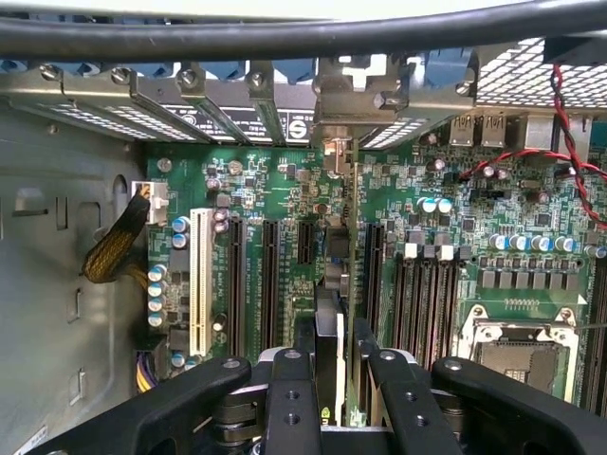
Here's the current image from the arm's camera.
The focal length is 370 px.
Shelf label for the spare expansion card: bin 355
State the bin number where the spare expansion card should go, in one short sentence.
The spare expansion card should go in bin 355.
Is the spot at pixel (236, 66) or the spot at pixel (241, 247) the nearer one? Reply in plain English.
Depth-wise, of the spot at pixel (236, 66) and the spot at pixel (241, 247), the nearer is the spot at pixel (236, 66).
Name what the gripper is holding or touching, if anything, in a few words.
An upright expansion card
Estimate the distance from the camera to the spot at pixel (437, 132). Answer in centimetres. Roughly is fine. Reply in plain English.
The spot at pixel (437, 132) has a depth from the camera of 21 cm.
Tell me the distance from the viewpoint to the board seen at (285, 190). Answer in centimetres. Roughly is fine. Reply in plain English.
The distance between the lens and the board seen at (285, 190) is 22 cm.
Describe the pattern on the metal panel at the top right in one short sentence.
The panel has a mesh pattern of many small holes.
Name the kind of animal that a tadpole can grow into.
A frog or toad
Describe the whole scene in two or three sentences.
A black gripper reaches into an open metal computer case with a green circuit board inside. The board has long slots, capacitors and a processor socket area on the right. A thick black cable crosses the top, and red and black wires hang at the upper right.
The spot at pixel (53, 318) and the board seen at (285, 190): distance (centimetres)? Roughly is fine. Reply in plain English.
Going straight from the spot at pixel (53, 318) to the board seen at (285, 190) covers 13 cm.
